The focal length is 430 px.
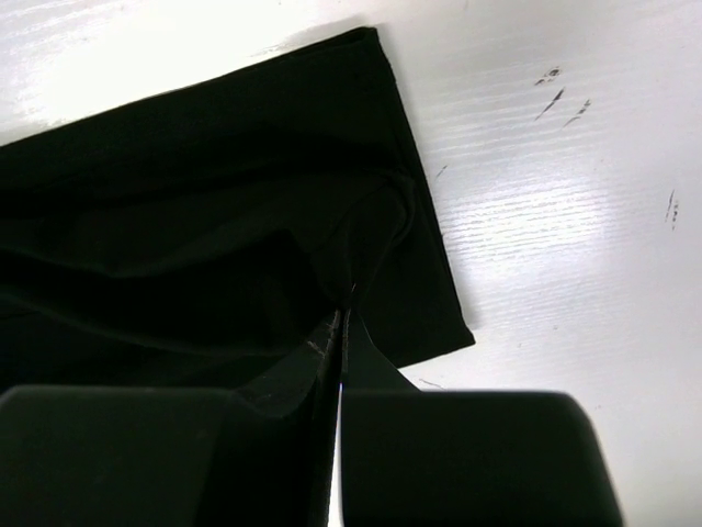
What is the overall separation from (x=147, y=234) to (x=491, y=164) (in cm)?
16.1

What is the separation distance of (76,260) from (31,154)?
0.049 meters

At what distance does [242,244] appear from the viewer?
19.4 centimetres

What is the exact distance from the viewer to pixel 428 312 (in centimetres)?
23.0

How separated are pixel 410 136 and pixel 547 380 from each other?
180 mm

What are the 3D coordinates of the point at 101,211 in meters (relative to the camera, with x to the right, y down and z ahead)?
(-0.118, -0.022, 0.195)

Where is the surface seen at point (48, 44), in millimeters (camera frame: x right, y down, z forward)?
(-124, -86, 169)

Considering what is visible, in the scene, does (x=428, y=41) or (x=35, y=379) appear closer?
(x=428, y=41)

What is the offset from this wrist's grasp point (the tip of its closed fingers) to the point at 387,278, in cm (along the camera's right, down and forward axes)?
(1.9, -1.0, 6.7)

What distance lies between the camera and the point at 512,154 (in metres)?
0.199

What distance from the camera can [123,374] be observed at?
9.27 inches

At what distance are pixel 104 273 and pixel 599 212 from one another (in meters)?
0.243

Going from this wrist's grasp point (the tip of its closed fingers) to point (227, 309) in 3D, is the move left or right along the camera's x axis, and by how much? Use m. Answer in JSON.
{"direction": "left", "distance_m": 0.059}

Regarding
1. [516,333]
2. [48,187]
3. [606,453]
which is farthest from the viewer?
[606,453]

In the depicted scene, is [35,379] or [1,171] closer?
[1,171]

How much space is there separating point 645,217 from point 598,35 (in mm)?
95

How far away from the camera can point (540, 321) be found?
247 mm

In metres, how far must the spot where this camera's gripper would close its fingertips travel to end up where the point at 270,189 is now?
0.073

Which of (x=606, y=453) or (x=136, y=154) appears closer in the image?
(x=136, y=154)

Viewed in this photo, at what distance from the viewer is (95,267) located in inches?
7.79

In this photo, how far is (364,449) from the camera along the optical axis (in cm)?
3.1

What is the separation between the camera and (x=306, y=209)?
188 mm

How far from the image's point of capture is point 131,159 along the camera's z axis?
185 mm

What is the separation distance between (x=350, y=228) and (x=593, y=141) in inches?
4.72

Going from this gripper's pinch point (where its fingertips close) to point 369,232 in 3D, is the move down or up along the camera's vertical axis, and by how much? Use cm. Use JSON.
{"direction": "up", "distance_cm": 3.2}

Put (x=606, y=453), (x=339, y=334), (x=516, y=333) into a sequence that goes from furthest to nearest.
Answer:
(x=606, y=453)
(x=516, y=333)
(x=339, y=334)

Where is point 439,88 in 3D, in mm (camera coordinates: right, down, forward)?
(34, -74, 184)
